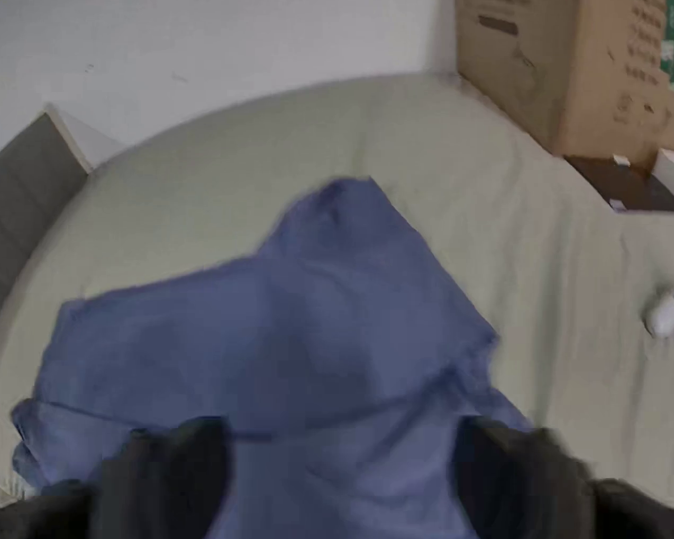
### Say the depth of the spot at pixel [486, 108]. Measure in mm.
approx. 607 millimetres

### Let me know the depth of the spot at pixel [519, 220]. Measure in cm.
approx. 36 centimetres

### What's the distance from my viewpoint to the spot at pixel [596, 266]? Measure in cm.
approx. 29 centimetres

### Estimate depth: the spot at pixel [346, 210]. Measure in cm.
approx. 38 centimetres

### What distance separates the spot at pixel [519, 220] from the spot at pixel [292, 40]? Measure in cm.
approx. 87 centimetres

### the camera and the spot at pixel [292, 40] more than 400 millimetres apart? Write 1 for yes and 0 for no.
1

